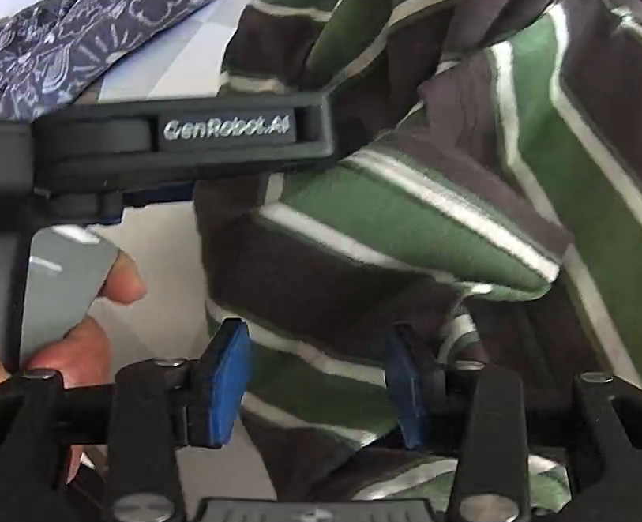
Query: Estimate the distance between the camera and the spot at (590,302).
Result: It's about 0.174 m away.
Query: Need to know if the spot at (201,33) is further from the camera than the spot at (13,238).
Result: yes
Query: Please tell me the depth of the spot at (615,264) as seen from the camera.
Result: That's 0.174 m.
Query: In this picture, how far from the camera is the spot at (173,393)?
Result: Around 0.092 m.
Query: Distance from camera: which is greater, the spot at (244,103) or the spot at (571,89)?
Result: The spot at (571,89).
